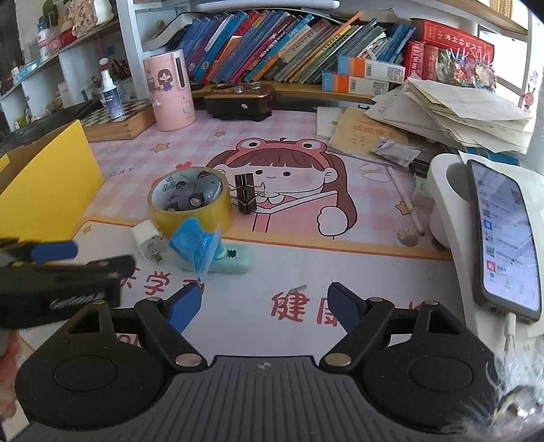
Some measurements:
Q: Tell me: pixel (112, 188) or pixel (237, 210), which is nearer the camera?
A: pixel (237, 210)
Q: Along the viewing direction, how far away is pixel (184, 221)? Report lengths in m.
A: 0.221
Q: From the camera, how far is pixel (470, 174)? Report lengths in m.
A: 0.174
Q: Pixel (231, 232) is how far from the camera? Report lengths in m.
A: 0.252
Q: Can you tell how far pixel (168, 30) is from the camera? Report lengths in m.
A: 0.433
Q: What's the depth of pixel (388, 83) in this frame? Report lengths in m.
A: 0.413
